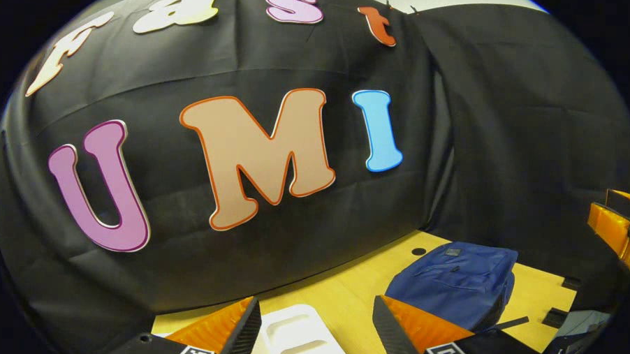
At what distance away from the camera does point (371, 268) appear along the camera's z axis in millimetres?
694

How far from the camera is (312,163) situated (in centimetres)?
56.8

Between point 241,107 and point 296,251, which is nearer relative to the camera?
point 241,107

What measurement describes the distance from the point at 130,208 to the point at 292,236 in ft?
1.38

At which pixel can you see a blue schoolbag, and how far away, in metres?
(458, 286), 0.409 metres

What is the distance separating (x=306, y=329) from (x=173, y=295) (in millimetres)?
410

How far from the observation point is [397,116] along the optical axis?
0.71 m

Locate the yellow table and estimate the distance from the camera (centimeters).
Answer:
(350, 304), 52.9 centimeters

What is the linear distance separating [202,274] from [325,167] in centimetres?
46.4

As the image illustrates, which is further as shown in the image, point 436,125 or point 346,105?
point 436,125

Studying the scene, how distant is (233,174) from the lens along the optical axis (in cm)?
46.4

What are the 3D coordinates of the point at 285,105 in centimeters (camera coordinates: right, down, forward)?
(-7.0, -19.6, 50.5)

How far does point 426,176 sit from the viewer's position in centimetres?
83.2

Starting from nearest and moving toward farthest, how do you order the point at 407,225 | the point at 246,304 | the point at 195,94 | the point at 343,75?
the point at 246,304
the point at 195,94
the point at 343,75
the point at 407,225

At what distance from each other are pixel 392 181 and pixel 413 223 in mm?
253

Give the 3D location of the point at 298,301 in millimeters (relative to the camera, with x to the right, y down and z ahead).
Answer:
(-50, 422, 575)

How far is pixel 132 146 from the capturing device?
357mm

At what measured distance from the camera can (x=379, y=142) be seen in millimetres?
673

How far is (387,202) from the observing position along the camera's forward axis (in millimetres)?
730
